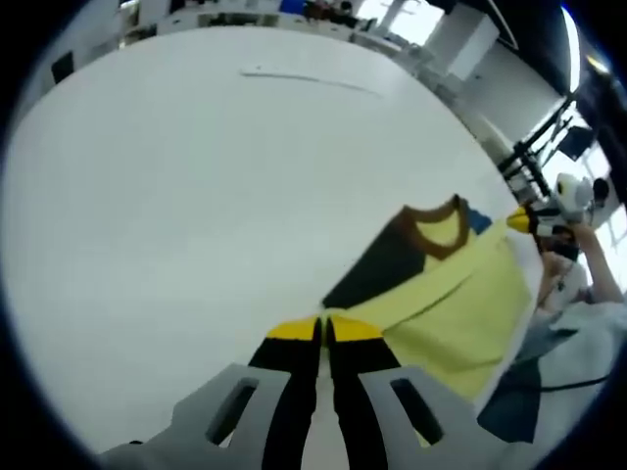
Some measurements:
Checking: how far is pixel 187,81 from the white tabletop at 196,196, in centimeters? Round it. 23 centimetres
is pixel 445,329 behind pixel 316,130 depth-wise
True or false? false
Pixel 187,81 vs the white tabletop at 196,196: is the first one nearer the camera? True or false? false
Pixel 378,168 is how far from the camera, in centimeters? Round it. 22 centimetres
